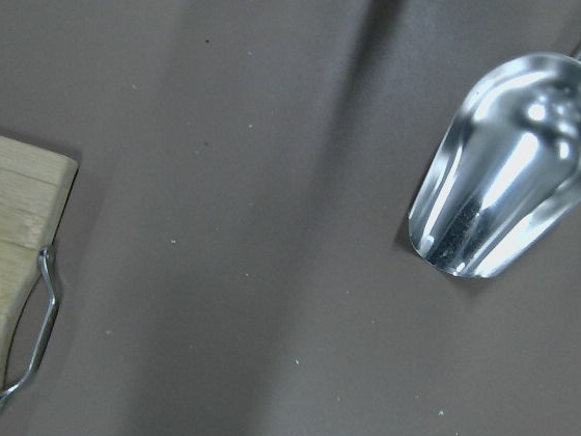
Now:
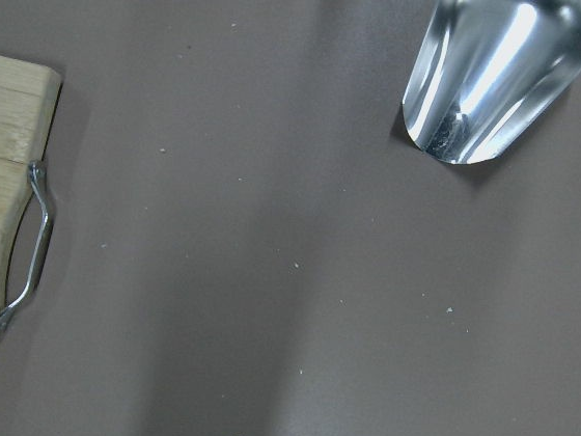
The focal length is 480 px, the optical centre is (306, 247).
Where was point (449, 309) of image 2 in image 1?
[441, 412]
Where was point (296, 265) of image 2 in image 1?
[296, 361]
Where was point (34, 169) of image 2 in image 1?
[45, 255]
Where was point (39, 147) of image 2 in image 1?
[51, 233]
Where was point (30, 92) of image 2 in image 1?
[46, 180]
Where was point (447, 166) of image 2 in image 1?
[447, 276]
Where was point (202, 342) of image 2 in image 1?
[201, 433]
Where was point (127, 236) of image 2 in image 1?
[132, 324]
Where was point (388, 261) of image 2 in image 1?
[386, 363]
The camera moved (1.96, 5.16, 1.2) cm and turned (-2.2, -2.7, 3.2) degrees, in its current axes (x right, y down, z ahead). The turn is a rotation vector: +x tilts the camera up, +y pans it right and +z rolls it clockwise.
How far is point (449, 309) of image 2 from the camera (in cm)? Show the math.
Same point in image 1: (441, 412)
Lens distortion: small
With the camera's turn undone = (441, 412) rotated by (2.2, 2.7, -3.2) degrees = (473, 386)
Disparity in y = 386 - 309 = 77 px
Pixels from centre = 386 - 247 = 139 px
Depth = (focal length · move down - pixels from centre · move ahead) / disparity = (480 · 5.16 - 139 · 1.2) / 77 = (2476.8 - 166.8) / 77 = 2310 / 77 = 30.0 cm
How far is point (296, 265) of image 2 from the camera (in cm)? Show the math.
Same point in image 1: (296, 361)
Lens distortion: small
With the camera's turn undone = (296, 361) rotated by (2.2, 2.7, -3.2) degrees = (324, 341)
Disparity in y = 341 - 265 = 76 px
Pixels from centre = 341 - 247 = 94 px
Depth = (focal length · move down - pixels from centre · move ahead) / disparity = (480 · 5.16 - 94 · 1.2) / 76 = (2476.8 - 112.8) / 76 = 2364 / 76 = 31.1 cm
